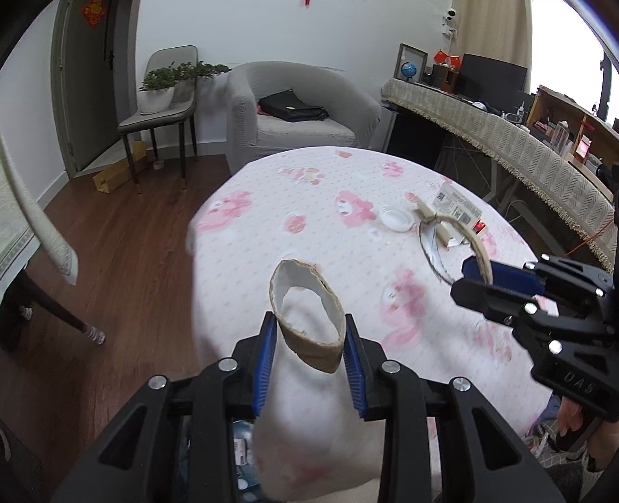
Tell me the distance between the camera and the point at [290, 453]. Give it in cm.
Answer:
9.6
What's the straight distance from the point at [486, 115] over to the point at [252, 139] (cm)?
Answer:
101.9
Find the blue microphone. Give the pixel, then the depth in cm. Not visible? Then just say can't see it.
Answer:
can't see it
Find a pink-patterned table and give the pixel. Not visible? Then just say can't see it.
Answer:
[310, 202]
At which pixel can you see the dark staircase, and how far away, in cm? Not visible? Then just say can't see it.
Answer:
can't see it
